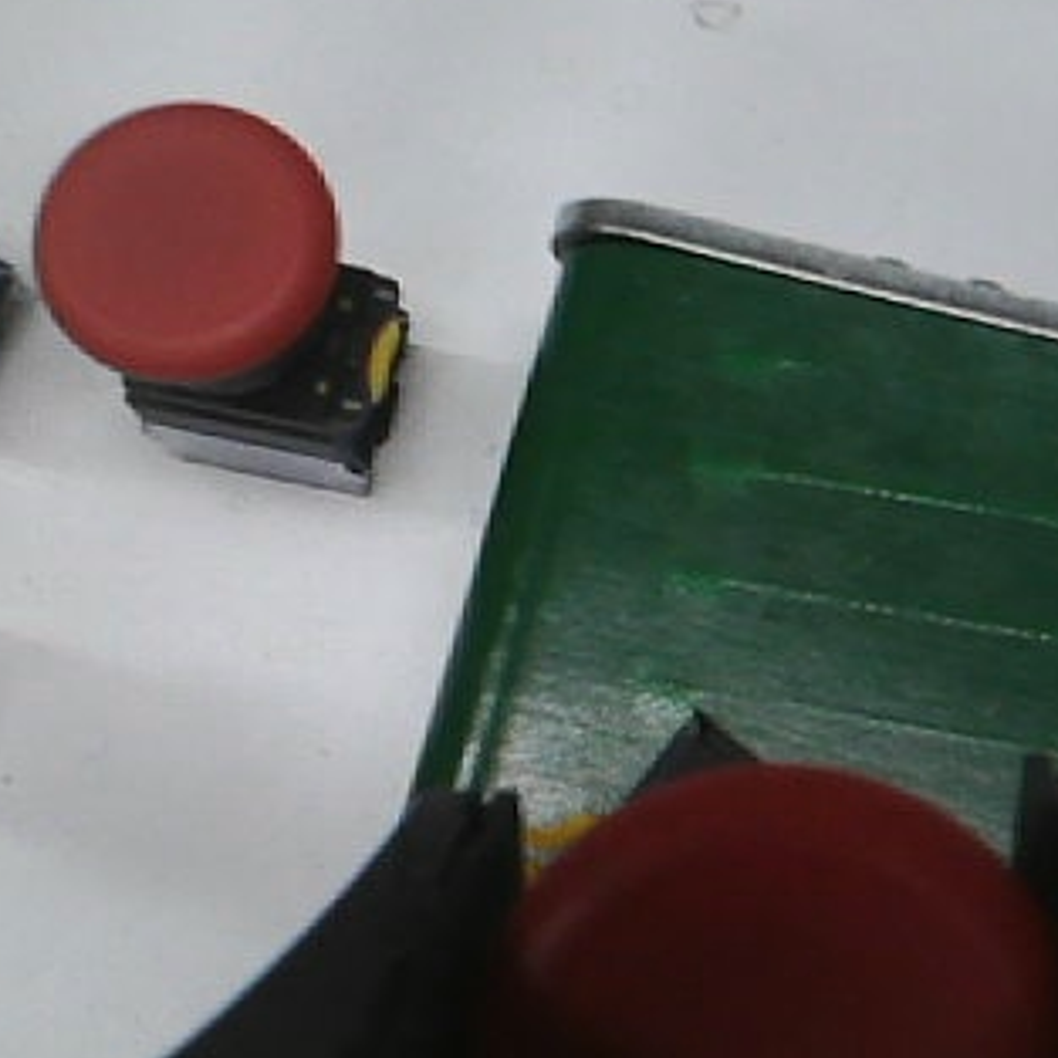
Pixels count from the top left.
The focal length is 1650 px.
A gripper closing on the red button at column 190, row 218 needs an opening of about 37 mm.
